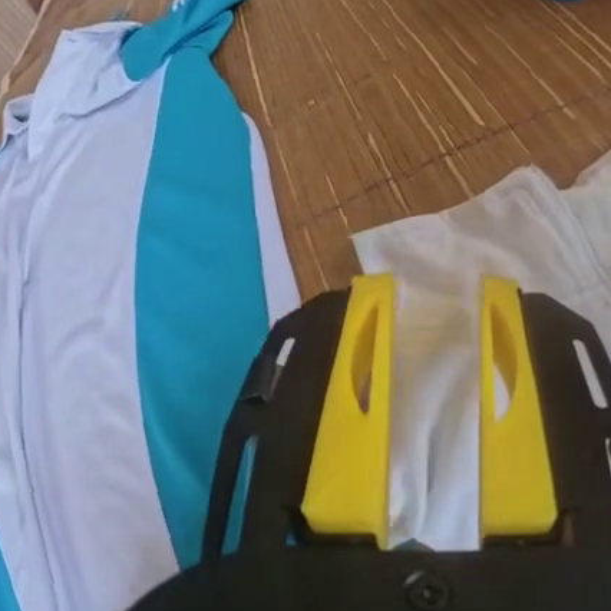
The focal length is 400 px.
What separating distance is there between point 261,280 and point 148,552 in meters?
0.189

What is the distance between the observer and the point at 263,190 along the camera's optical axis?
10.25 inches

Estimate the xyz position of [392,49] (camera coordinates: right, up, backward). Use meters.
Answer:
(0.054, 0.191, -0.262)

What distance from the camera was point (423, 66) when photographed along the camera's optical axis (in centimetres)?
24.5

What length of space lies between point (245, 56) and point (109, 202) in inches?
6.86

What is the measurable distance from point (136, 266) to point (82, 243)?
0.091 meters

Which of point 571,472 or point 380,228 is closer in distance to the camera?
point 571,472

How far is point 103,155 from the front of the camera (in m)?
0.375

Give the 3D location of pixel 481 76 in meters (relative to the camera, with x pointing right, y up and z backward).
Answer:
(0.108, 0.154, -0.224)

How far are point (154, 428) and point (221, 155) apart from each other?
7.39 inches

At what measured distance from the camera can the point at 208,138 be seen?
11.76 inches

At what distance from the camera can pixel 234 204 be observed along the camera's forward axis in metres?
0.268

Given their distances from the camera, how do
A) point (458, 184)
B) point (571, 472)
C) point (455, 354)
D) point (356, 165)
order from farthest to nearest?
point (356, 165) > point (458, 184) > point (455, 354) > point (571, 472)

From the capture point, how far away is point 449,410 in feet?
0.572

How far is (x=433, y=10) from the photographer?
261mm

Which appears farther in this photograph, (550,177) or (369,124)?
(369,124)

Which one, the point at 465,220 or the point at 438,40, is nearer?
the point at 465,220

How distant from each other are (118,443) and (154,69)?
1.106 ft

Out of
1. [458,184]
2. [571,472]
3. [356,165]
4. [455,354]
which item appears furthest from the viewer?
[356,165]

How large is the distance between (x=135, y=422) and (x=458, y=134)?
276mm

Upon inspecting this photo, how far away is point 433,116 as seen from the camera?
22.9 cm

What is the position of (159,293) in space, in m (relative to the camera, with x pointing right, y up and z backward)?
(-0.101, 0.007, -0.280)

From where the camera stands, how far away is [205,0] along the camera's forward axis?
34.6 cm
